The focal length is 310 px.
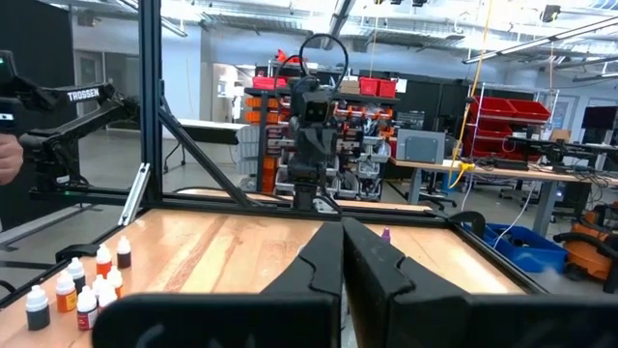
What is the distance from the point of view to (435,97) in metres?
4.111

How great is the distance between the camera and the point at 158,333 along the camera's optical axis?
0.121 feet

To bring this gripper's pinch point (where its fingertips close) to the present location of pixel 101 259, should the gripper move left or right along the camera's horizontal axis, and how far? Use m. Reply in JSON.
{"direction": "left", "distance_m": 0.307}

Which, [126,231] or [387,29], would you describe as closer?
[126,231]

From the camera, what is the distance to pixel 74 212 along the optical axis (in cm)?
269.2

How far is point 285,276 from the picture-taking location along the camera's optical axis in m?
0.065

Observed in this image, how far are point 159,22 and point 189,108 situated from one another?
4464 millimetres

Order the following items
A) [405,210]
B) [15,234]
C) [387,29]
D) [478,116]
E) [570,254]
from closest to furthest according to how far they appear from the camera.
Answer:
[405,210] < [15,234] < [570,254] < [478,116] < [387,29]

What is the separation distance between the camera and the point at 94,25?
4.542 meters

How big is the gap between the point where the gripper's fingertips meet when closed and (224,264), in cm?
45.5

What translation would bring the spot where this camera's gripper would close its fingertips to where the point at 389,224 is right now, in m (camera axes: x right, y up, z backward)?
(0.180, -0.101, -0.650)

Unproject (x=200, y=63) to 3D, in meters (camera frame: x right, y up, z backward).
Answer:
(-1.675, 1.698, -4.738)

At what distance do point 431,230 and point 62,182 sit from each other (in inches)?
34.81

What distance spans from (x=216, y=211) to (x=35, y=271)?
1.821m

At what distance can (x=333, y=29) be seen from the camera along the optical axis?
14.805ft

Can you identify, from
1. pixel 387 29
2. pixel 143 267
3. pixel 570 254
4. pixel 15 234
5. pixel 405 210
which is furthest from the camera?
pixel 387 29

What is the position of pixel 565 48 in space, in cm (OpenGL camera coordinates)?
(381.9, 189.6, -466.1)

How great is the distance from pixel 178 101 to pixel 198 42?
95.1cm

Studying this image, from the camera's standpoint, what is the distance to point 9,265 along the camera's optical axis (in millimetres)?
1834

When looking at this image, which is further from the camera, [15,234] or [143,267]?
[15,234]

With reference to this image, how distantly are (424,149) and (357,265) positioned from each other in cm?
233.9

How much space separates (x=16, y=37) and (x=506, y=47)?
18.763 feet

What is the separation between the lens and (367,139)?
2246 millimetres

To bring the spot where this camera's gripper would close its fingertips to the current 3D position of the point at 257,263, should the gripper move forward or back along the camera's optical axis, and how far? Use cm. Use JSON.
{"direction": "forward", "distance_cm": 42.1}

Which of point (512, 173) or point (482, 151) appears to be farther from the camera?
point (482, 151)

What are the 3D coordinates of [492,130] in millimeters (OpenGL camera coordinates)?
(2194, 545, -3753)

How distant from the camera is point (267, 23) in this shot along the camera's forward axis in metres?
4.714
